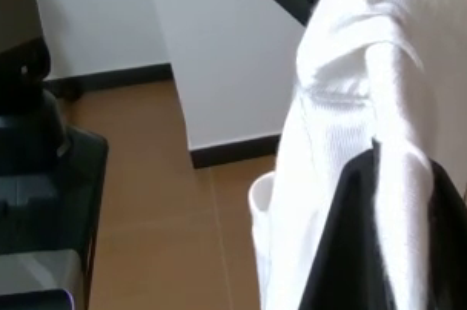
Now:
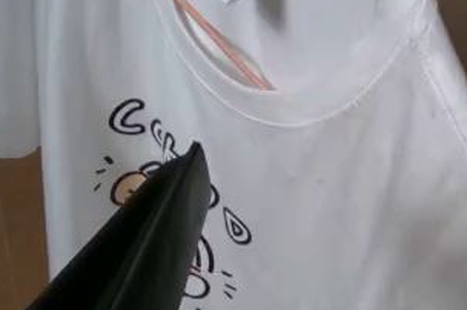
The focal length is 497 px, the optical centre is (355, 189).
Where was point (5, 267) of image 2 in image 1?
[225, 298]
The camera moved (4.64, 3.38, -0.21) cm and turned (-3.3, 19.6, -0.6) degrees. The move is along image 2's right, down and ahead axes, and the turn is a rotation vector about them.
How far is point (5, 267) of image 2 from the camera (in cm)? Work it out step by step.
Match in image 1: (225, 298)
Lens distortion: too large to triangulate
Estimated depth ≈ 126.4 cm
